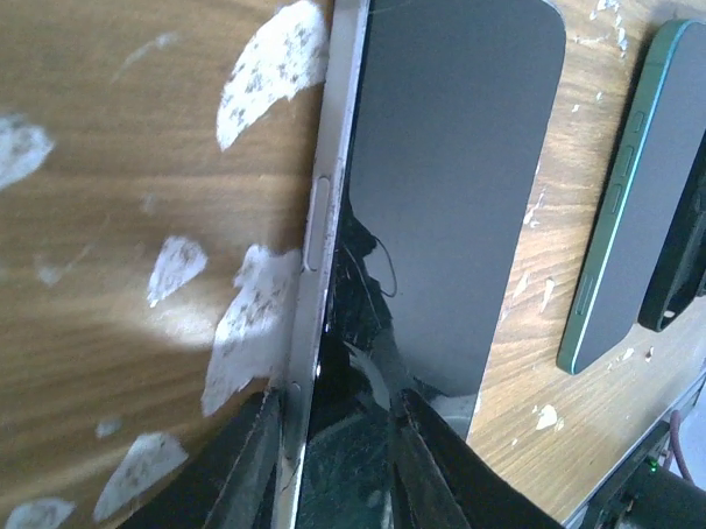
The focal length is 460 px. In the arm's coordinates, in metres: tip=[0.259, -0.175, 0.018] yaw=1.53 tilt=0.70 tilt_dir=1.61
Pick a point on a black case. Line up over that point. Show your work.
Black case: pixel (678, 279)
Spot straight below the gripper: (333, 416)
Offset right in the image ≈ 0.274 m
Offset up in the image ≈ -0.056 m, ignoring height (the point only appears above the landing spot because of the viewpoint)
Image right, in the arm's axes = (cos(yaw), sin(yaw)) = (cos(1.53), sin(1.53)) = (0.041, 0.999)
Image up, in the arm's axes = (-sin(yaw), cos(yaw)) = (-0.999, 0.041)
Move = offset right × image right + offset up × image up = 0.274 × (0.041, 0.999) + (-0.056) × (-0.999, 0.041) = (0.067, 0.271) m
New position = tip + move = (0.259, -0.175) + (0.067, 0.271) = (0.326, 0.096) m
Length of the move = √(0.067² + 0.271²) = 0.279 m
Already lined up (within 0.02 m)? 0.279 ≥ 0.02, so no
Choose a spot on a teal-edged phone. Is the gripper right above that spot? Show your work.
Teal-edged phone: pixel (663, 133)
Spot straight below the gripper: (333, 416)
Offset right in the image ≈ 0.161 m
Offset up in the image ≈ 0.043 m
Image right, in the arm's axes = (cos(yaw), sin(yaw)) = (cos(1.53), sin(1.53)) = (0.041, 0.999)
Image up, in the arm's axes = (-sin(yaw), cos(yaw)) = (-0.999, 0.041)
Move = offset right × image right + offset up × image up = 0.161 × (0.041, 0.999) + 0.043 × (-0.999, 0.041) = (-0.036, 0.163) m
New position = tip + move = (0.259, -0.175) + (-0.036, 0.163) = (0.223, -0.012) m
Length of the move = √((-0.036)² + 0.163²) = 0.167 m
Lined up (within 0.02 m)? 0.167 ≥ 0.02, so no
